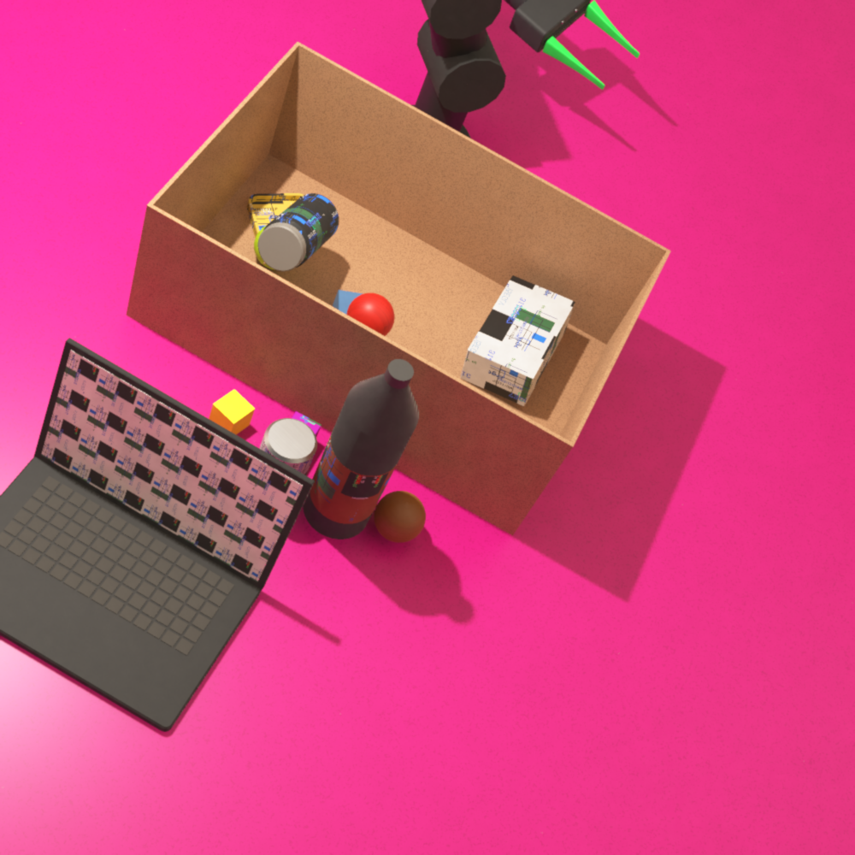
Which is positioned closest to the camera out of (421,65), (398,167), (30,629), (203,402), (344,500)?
(30,629)

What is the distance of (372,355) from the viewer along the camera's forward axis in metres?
1.741

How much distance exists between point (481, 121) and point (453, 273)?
0.352 metres

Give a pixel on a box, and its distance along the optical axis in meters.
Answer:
[517, 340], 1.976 meters

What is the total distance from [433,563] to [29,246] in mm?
701

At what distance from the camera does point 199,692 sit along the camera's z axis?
162.5 centimetres

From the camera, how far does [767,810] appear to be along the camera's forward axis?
1.754m

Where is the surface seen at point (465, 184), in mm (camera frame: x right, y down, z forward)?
(55, -350, 2016)

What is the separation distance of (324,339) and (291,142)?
47.2 cm

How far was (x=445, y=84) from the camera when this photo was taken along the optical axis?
2.050 m

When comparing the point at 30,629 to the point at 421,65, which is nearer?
the point at 30,629

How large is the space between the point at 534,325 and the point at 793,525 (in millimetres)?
475

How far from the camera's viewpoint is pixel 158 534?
1.710m

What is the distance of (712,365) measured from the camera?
2.163 meters

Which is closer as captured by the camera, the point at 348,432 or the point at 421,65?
the point at 348,432

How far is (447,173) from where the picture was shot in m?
2.015

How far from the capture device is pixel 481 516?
1.876 m

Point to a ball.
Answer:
(399, 516)

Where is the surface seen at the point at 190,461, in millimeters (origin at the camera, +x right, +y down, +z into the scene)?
(-276, 39, 1629)
